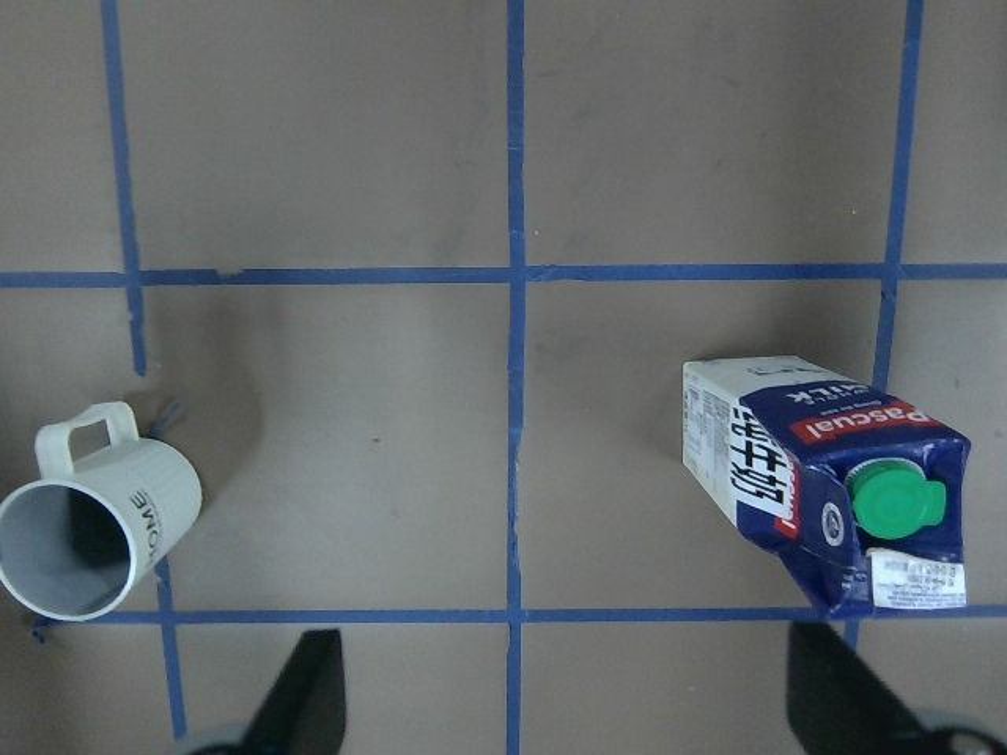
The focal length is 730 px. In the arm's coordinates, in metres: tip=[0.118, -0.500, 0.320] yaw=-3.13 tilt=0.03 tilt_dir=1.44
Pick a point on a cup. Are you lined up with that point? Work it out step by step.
Cup: pixel (92, 526)
Where the gripper would land: (528, 394)
Error right in the picture ≈ -0.286 m
Error up in the picture ≈ -0.078 m
Picture right, in the arm's axes = (cos(yaw), sin(yaw)) = (cos(-3.13), sin(-3.13)) = (-1.000, -0.012)
Picture up, in the arm's axes = (-sin(yaw), cos(yaw)) = (0.012, -1.000)
Move = error right × picture right + error up × picture up = -0.286 × (-1.000, -0.012) + (-0.078) × (0.012, -1.000) = (0.285, 0.081) m
New position = tip + move = (0.118, -0.500) + (0.285, 0.081) = (0.403, -0.419) m
Distance to move = √(0.285² + 0.081²) = 0.296 m
Lined up (within 0.02 m)? 0.296 ≥ 0.02, so no
